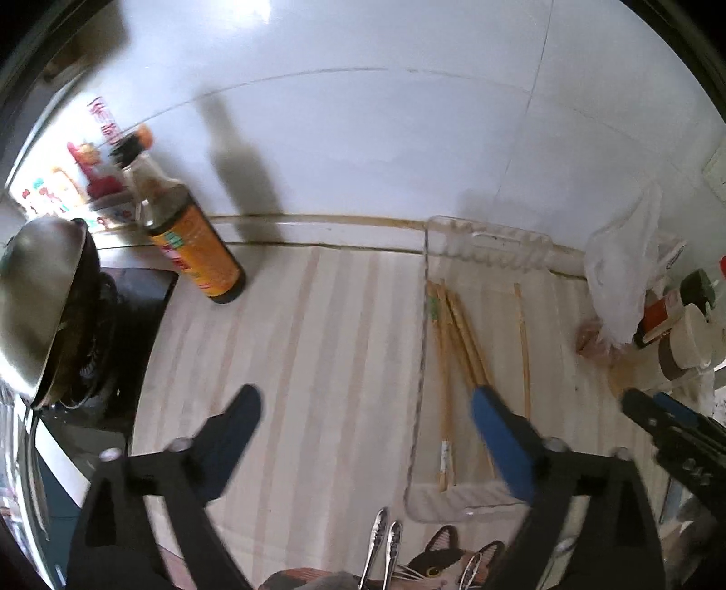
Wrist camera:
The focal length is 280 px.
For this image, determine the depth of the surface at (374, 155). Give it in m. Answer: about 0.246 metres
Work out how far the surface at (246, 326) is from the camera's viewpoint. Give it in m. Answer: about 0.328 metres
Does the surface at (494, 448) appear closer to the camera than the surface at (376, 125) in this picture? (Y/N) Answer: Y
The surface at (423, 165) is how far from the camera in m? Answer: about 0.248 metres
